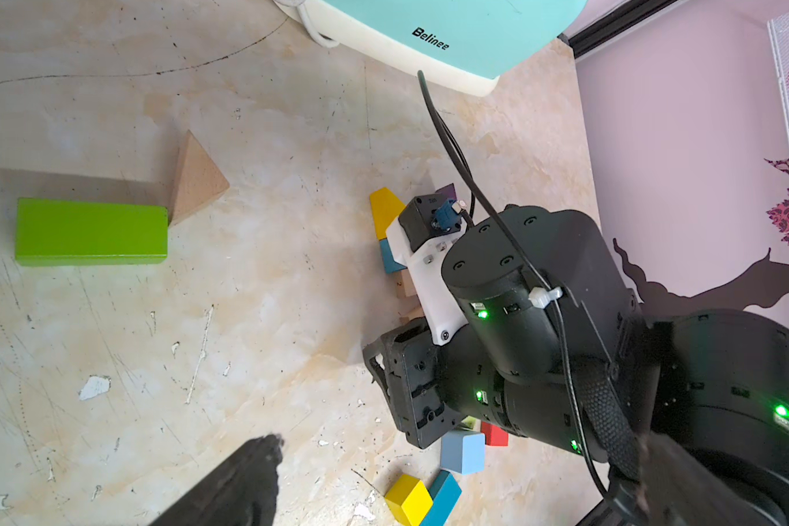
required lateral move for the tan wedge at (198, 185) ... left
end effector centering move for the green bar at (89, 231) ... 192 mm to the left, then 0 mm up
wrist cam up-down from the gripper's centerline to the tan wedge at (198, 185) ... 8 mm up
